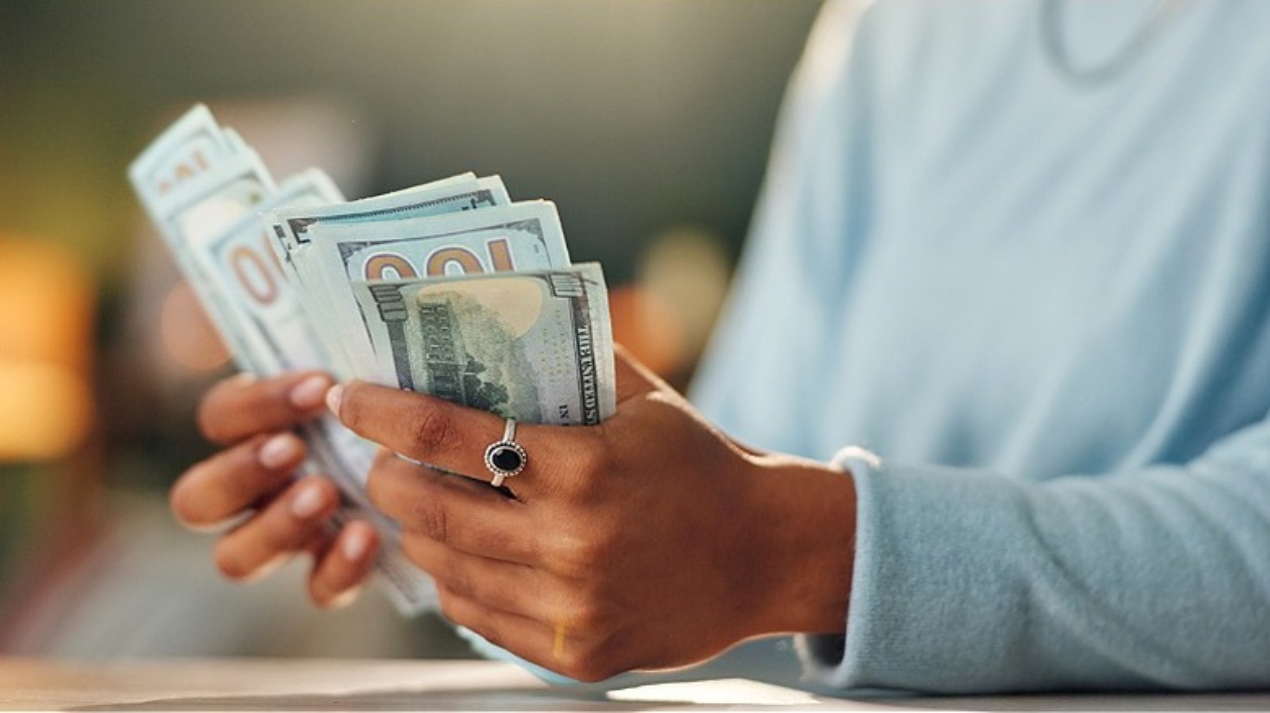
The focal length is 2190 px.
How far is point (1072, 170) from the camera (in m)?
0.694
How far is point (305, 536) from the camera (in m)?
0.626
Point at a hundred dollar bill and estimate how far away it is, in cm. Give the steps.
Position in the image: (227, 284)
Endpoints: (173, 127), (417, 611)
Apparent size = √((417 − 173)² + (611 − 127)²) = 542 px
Actual size ≈ 15.3 cm
Distance = focal length × actual size ÷ apparent size = 2190 × 15.3 ÷ 542 = 61.8 cm
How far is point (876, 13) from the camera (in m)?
0.813
